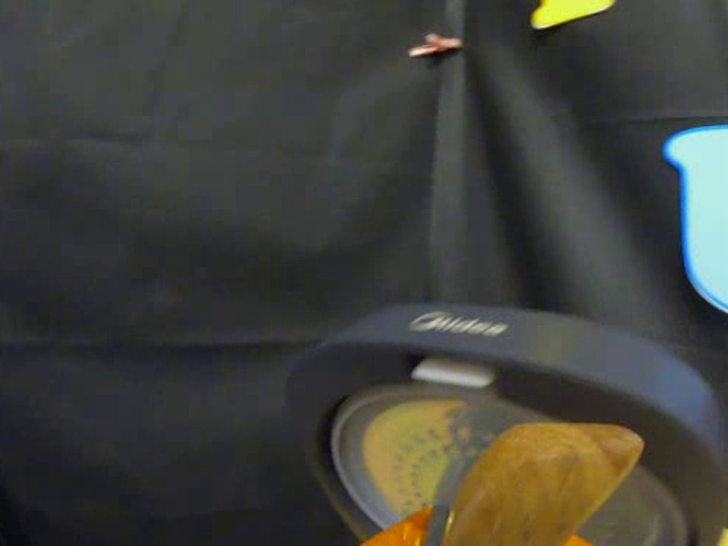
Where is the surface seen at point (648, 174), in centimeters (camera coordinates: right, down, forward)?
(41.4, -17.6, 59.2)

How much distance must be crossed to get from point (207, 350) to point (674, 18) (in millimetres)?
1080

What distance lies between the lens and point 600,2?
0.612 metres

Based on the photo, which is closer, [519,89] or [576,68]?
[576,68]

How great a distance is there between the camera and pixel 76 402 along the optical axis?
0.806 metres

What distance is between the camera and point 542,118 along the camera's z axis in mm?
745

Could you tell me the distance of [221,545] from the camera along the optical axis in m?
0.900

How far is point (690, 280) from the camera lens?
553mm

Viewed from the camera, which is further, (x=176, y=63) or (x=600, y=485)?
(x=176, y=63)

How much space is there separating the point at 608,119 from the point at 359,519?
27.90 inches

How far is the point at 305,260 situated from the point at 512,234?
42.1 centimetres

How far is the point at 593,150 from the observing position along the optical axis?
665mm

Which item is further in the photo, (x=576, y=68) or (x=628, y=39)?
(x=576, y=68)

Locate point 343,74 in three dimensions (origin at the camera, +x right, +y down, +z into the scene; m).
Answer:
(-0.067, -0.498, 0.964)

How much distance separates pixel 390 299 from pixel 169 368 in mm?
491

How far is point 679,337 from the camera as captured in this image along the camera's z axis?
567 millimetres

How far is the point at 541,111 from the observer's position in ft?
2.453
